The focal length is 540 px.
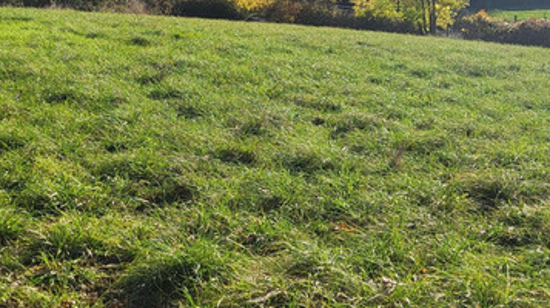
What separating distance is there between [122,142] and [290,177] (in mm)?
1824

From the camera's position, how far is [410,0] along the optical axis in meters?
49.2

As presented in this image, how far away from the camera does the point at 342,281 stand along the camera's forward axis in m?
3.62

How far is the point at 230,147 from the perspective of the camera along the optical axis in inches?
230

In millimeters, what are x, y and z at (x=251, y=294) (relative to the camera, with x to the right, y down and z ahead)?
(-160, 850, 3354)

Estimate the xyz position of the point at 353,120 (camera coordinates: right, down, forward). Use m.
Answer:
(0.99, -0.46, 7.41)

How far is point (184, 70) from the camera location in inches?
354

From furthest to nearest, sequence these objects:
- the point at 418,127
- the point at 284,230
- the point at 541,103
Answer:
the point at 541,103 → the point at 418,127 → the point at 284,230

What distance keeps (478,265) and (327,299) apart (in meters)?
1.22

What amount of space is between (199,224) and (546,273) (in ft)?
7.91

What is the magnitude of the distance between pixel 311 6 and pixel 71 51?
33.4 metres

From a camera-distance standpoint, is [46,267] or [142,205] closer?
[46,267]

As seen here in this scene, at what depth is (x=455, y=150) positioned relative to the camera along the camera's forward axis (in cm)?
665

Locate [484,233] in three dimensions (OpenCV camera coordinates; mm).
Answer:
(1602, 607, 4630)

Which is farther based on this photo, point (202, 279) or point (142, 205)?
point (142, 205)

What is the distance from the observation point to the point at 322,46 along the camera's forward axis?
1344 centimetres

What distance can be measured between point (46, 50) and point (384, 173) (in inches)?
259

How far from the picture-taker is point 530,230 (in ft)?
15.6

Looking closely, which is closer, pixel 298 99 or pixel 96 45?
pixel 298 99

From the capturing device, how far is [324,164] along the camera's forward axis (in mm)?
5744

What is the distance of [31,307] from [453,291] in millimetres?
2584

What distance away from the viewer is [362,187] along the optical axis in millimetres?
5282

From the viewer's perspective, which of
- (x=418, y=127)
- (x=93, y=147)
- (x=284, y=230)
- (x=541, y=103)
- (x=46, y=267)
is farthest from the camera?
(x=541, y=103)
